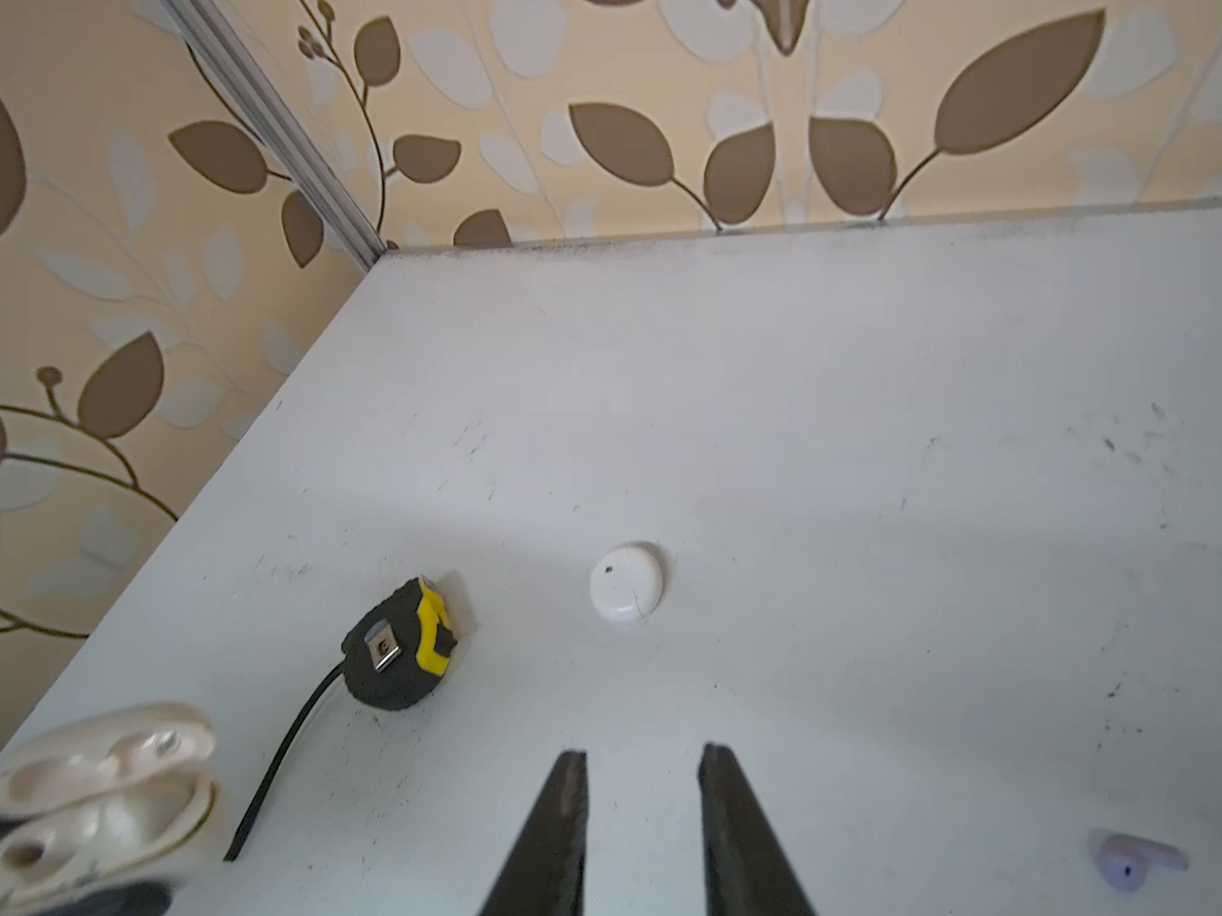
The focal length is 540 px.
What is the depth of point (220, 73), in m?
0.606
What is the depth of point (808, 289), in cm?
48.4
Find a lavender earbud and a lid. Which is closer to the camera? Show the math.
Lavender earbud: pixel (1126, 855), depth ≈ 23.4 cm
Lid: pixel (104, 754), depth ≈ 16.1 cm
Compare the depths: 16.1 < 23.4
Answer: lid
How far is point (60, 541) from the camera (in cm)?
53.1
